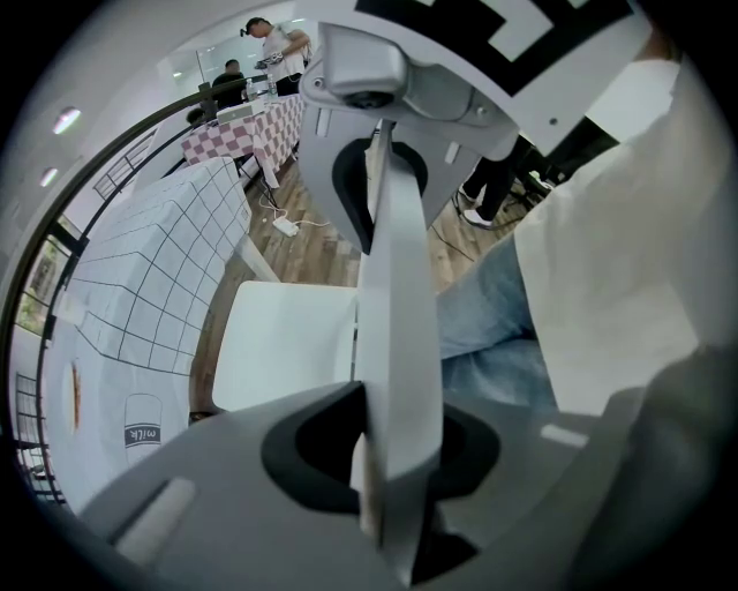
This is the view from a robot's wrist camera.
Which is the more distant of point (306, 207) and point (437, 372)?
Point (306, 207) is more distant.
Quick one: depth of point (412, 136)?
I'd estimate 64 mm.
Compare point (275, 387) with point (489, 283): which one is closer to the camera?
Point (489, 283) is nearer the lens.
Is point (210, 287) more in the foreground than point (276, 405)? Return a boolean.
False
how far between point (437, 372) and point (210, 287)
They're about 533 mm apart.
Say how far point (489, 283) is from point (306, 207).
Roughly 1396 mm in a straight line.
